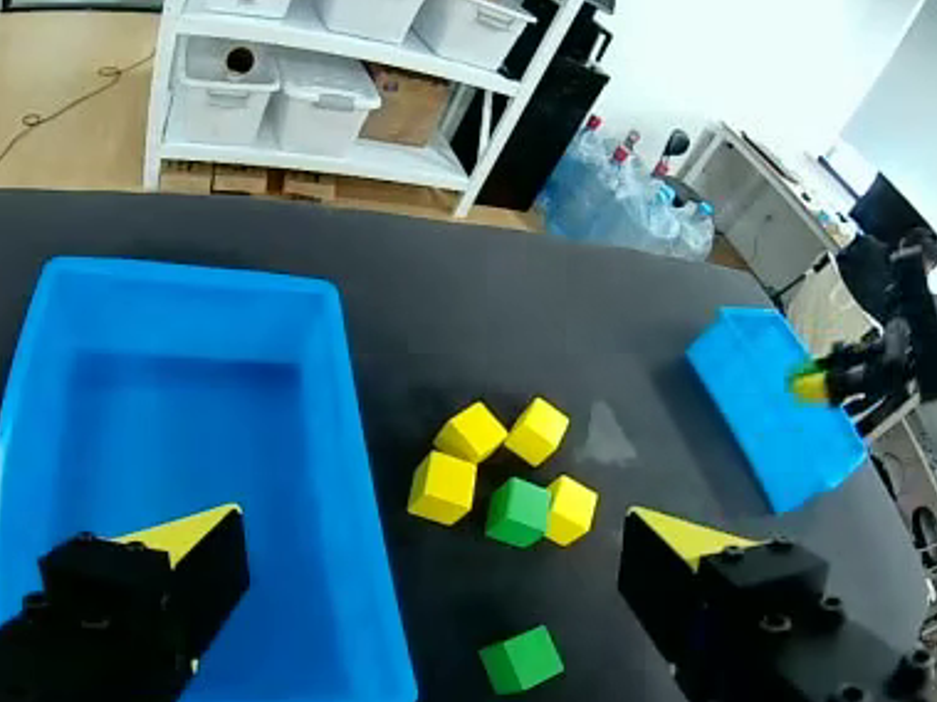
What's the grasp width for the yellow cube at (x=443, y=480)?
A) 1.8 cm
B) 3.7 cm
B) 3.7 cm

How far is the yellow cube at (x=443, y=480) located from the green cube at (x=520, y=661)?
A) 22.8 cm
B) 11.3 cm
B) 11.3 cm

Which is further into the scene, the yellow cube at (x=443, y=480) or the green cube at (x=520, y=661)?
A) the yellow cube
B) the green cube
A) the yellow cube

